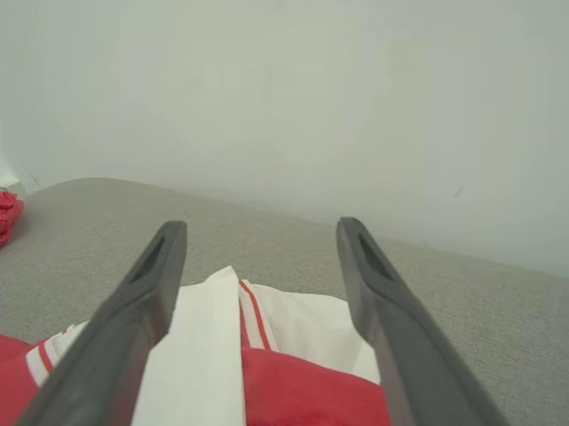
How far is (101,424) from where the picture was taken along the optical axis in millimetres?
58

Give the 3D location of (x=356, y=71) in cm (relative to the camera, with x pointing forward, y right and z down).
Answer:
(48.9, 9.4, -18.2)

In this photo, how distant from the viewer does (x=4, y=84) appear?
892 mm

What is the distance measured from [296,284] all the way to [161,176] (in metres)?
0.52

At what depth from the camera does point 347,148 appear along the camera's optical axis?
1.765 ft

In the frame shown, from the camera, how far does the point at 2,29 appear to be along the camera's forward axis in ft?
2.65

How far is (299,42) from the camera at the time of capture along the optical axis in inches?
20.09

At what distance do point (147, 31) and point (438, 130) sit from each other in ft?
1.60

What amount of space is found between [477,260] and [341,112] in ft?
0.90

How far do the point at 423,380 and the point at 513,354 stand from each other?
22.0 centimetres

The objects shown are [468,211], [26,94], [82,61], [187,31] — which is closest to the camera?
[468,211]

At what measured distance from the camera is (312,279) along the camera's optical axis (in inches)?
12.76

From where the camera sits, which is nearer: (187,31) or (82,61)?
(187,31)

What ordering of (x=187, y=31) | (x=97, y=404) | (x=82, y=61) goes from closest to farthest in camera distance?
(x=97, y=404), (x=187, y=31), (x=82, y=61)

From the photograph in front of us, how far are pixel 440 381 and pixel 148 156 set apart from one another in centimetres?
75.6

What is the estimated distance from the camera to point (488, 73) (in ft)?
1.38

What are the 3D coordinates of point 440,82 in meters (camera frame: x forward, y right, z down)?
(0.449, 0.185, -0.154)

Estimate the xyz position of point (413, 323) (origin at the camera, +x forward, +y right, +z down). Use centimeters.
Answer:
(7.5, 2.6, 2.2)

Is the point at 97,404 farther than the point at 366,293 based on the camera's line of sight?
No

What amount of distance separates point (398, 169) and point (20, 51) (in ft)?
2.78

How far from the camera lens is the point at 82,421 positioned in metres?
0.06

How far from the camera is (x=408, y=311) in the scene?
7.8 cm

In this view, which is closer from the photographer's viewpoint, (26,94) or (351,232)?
(351,232)
